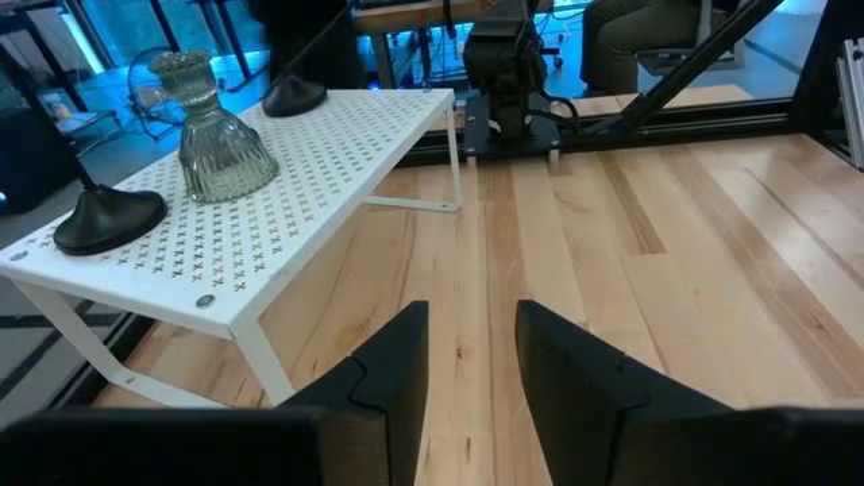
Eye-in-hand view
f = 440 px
How far from the tips of my gripper is the white perforated stand located at 199,276? Report lengths in mm. Answer: About 194 millimeters.
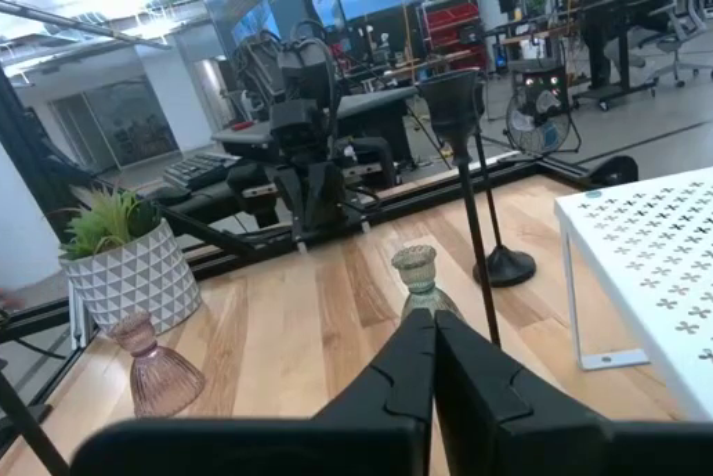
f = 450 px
How far from the tips of my gripper is the tall black holder located at 449,89? Report lengths in mm. Answer: About 143 millimeters.
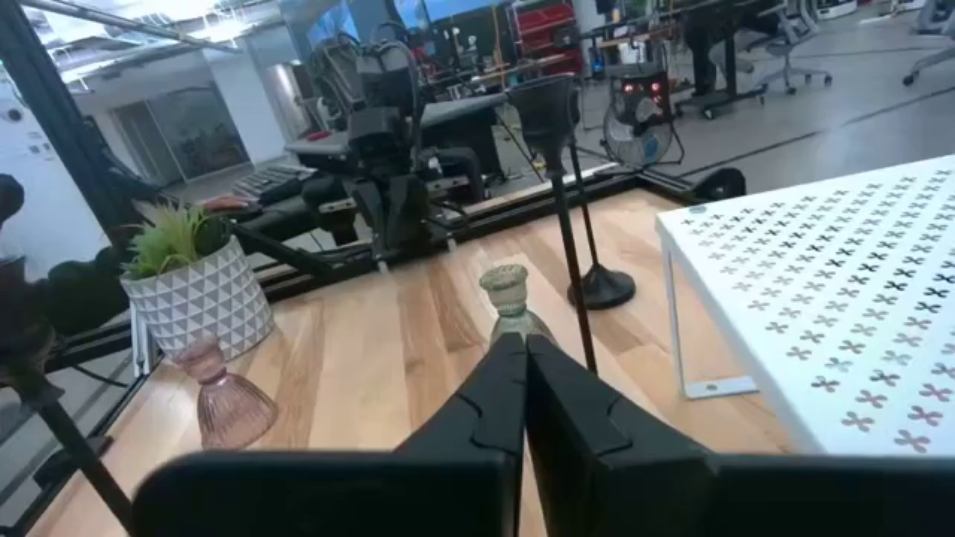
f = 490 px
How far from the tips of my gripper is the tall black holder located at 24,325? Report lengths in mm. Answer: About 152 millimeters.
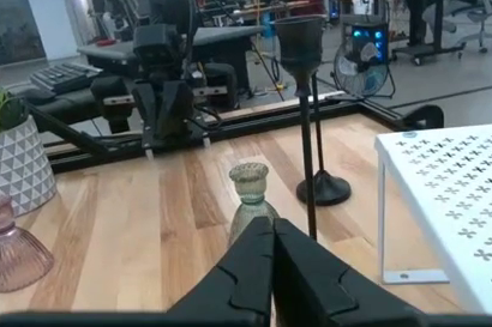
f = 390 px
How far from the tips of my gripper is the tall black holder located at 331,187? Report lengths in mm. Answer: About 399 millimeters.
